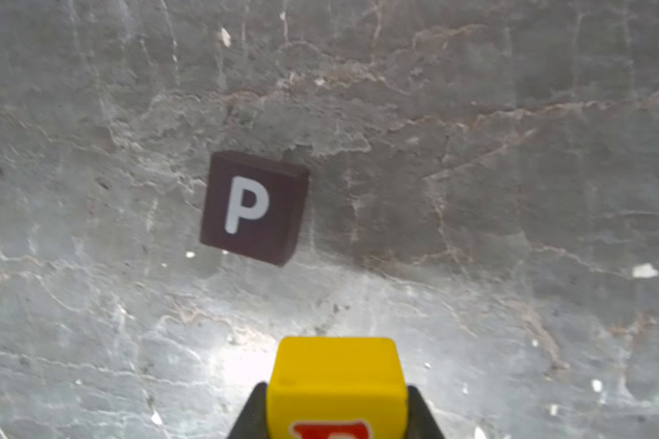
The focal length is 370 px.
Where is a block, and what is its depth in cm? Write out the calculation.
Position in the image: (338, 388)
Edge pixels: (268, 424), (406, 426)
Span in pixels = sqrt((406 - 268)^2 + (426 - 424)^2) = 138 px
Physical span ≈ 2.8 cm
Depth = focal length * physical span / span in pixels = 370 * 2.8 / 138 = 7.5 cm
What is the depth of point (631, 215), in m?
0.115
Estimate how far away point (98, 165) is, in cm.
14.2
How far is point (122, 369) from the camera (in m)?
0.153
